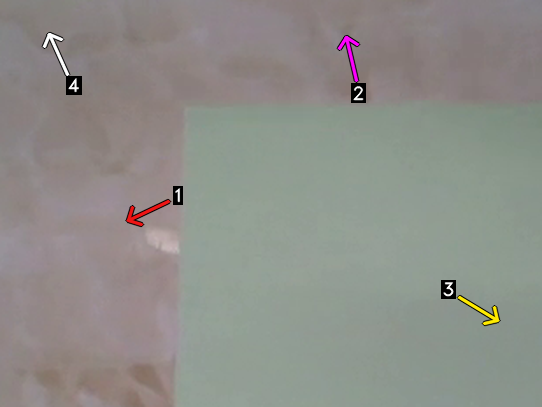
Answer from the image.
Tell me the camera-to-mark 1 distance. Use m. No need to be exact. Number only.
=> 0.23
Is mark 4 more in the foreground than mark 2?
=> No
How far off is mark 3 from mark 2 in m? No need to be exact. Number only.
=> 0.10
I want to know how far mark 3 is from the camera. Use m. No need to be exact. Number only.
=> 0.19
